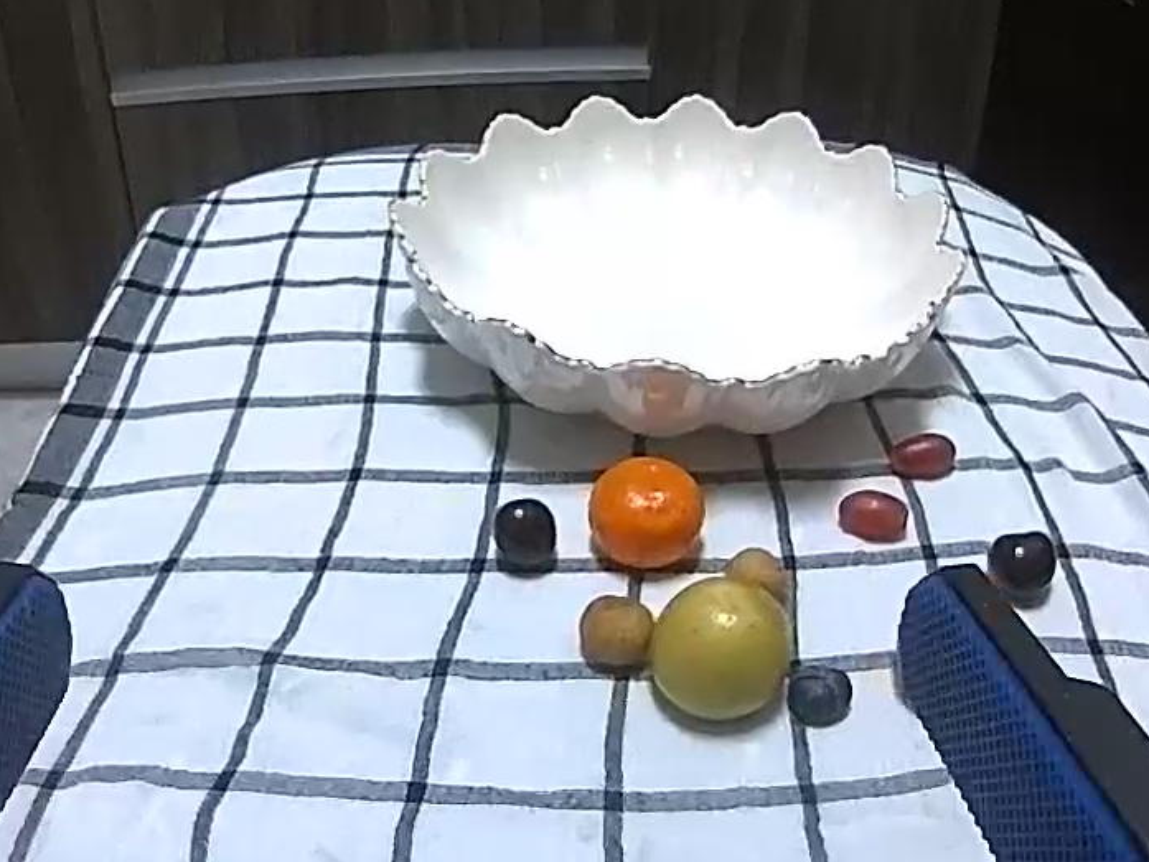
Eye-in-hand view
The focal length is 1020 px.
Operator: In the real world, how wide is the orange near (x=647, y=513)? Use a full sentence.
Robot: A gripper closing on the orange near (x=647, y=513) needs an opening of about 43 mm.
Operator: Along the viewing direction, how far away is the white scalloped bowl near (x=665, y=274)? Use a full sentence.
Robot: The estimated depth of the white scalloped bowl near (x=665, y=274) from the camera is 557 mm.
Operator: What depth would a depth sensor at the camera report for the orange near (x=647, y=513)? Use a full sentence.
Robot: The camera sees the orange near (x=647, y=513) at a depth of 366 mm.
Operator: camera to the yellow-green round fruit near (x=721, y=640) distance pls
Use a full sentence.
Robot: In camera coordinates, the yellow-green round fruit near (x=721, y=640) has a depth of 300 mm.
